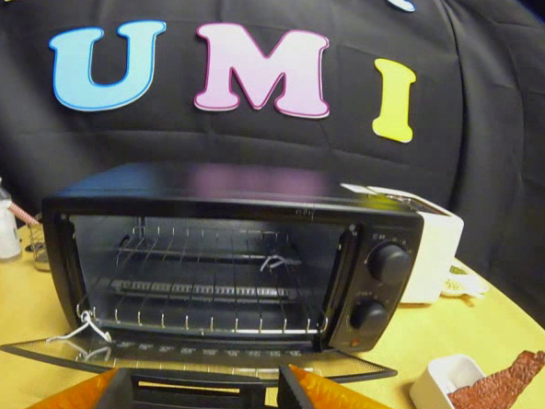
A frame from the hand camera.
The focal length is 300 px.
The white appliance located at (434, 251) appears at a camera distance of 39.5 cm.
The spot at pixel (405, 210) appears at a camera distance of 25.5 cm.
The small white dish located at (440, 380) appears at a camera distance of 19.6 cm.
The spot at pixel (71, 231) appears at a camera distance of 21.4 cm.
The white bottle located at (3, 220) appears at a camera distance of 38.2 cm.
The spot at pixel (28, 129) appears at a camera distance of 59.1 cm.
